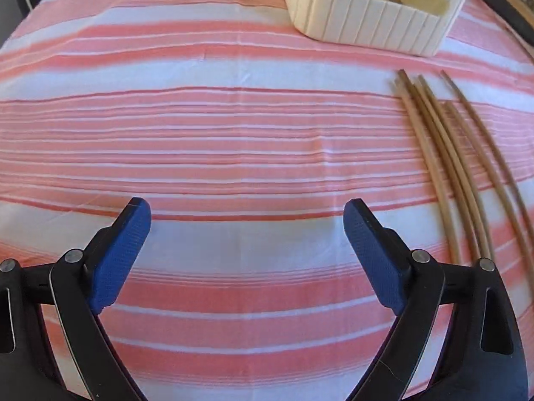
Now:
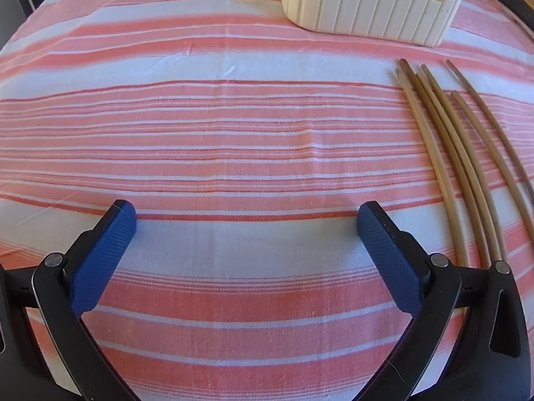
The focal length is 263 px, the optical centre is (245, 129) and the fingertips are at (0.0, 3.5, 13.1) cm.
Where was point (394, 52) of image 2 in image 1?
[393, 62]
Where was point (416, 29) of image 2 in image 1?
[414, 40]
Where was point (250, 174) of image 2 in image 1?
[267, 177]
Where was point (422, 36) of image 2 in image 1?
[420, 47]
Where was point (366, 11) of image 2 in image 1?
[370, 24]
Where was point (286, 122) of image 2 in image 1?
[300, 129]
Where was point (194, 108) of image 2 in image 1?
[212, 114]
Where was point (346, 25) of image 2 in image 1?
[350, 36]
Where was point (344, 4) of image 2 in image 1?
[350, 17]
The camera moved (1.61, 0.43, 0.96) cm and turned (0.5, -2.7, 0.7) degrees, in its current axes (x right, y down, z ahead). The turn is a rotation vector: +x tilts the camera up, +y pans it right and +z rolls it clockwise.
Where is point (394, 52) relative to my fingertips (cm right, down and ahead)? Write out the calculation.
Same point in image 1: (393, 62)
Lens distortion: noticeable, but triangulation still works here
Without the rotation = (393, 62) rotated by (-0.5, 2.7, -0.7) degrees = (409, 61)
Shift in x = 409 - 394 = 15 px
Pixels from centre = 409 - 245 = 164 px
Depth = (focal length × move right - pixels from centre × move ahead) / shift = (263 × 1.61 - 164 × 0.96) / 15 = (423.43 - 157.44) / 15 = 265.99 / 15 = 17.7 cm
Right of the camera ≈ 11.7 cm
Down from the camera ≈ -6.1 cm
From the fingertips = (right, down, depth) - fingertips = (11.7, -6.1, 17.7) - (0.0, 3.5, 13.1) = (11.7, -9.6, 4.6) cm
If I closed now, would that point be between the fingertips? no
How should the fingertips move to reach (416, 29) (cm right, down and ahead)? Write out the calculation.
Same point in image 1: (414, 40)
Lens distortion: noticeable, but triangulation still works here
Without the rotation = (414, 40) rotated by (-0.5, 2.7, -0.7) degrees = (430, 38)
Shift in x = 430 - 416 = 14 px
Pixels from centre = 430 - 245 = 185 px
Depth = (focal length × move right - pixels from centre × move ahead) / shift = (263 × 1.61 - 185 × 0.96) / 14 = (423.43 - 177.6) / 14 = 245.83 / 14 = 17.6 cm
Right of the camera ≈ 14.5 cm
Down from the camera ≈ -8.4 cm
From the fingertips = (right, down, depth) - fingertips = (14.5, -8.4, 17.6) - (0.0, 3.5, 13.1) = (14.5, -11.9, 4.5) cm
If I closed now, would that point be between the fingertips? no
